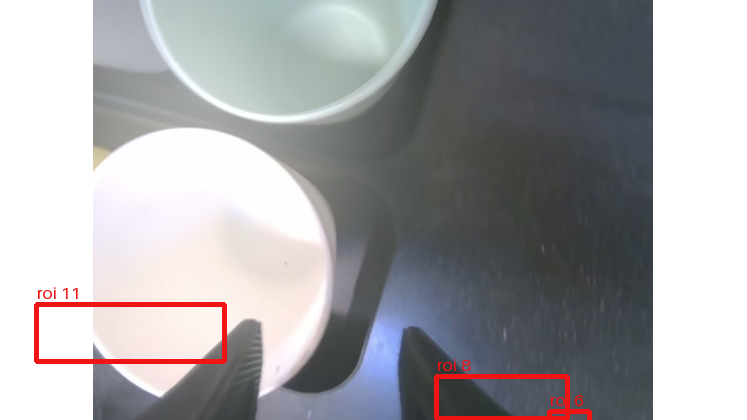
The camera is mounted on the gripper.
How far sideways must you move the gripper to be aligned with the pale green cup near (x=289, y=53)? 23 mm left, approximately.
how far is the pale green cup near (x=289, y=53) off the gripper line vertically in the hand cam Shift 55 mm up to line up.
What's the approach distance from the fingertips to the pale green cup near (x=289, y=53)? 121 mm or so.
